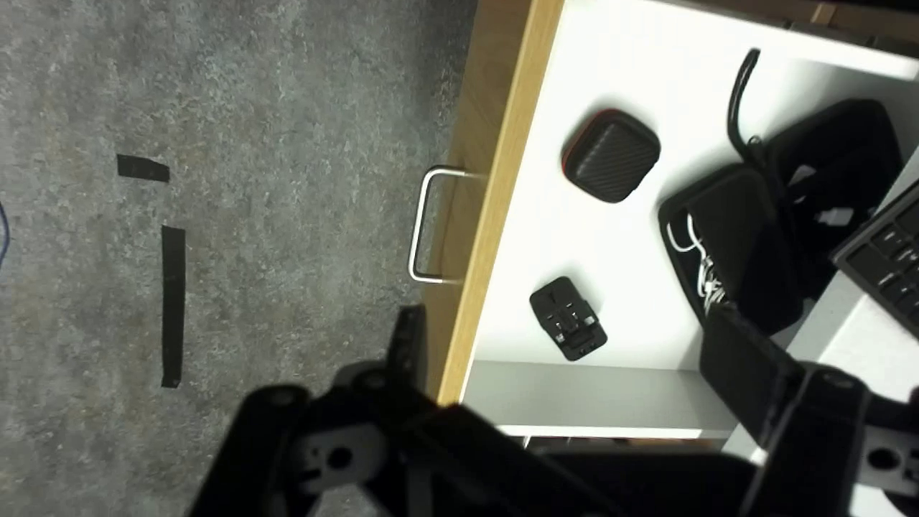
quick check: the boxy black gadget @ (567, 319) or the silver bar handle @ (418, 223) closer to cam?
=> the silver bar handle
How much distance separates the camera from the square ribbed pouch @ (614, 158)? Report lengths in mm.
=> 445 mm
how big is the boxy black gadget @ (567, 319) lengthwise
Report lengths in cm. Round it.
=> 8 cm
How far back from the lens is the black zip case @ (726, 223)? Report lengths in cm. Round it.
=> 48 cm
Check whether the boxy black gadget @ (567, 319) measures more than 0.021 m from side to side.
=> yep
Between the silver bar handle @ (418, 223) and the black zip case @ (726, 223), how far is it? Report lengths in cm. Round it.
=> 28 cm
